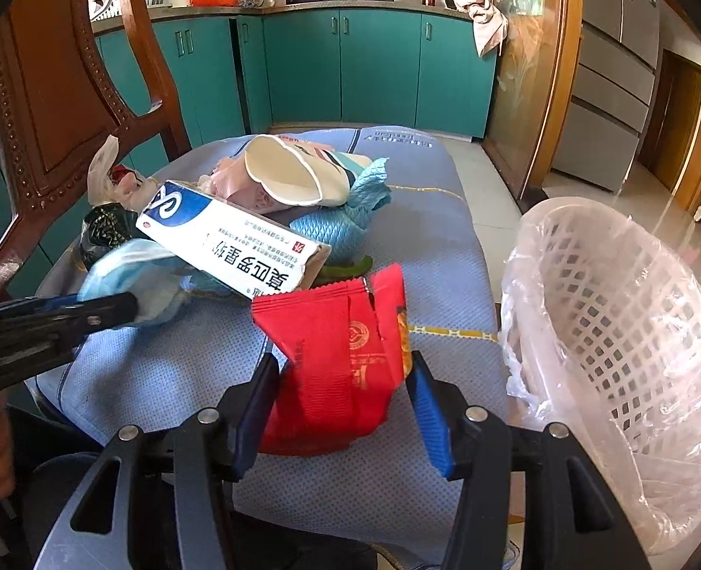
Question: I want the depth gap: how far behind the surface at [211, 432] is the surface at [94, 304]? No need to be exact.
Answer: approx. 5 cm

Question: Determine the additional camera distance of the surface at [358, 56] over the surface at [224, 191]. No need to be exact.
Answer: approx. 100 cm

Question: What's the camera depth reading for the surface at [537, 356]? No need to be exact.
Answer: approx. 10 cm

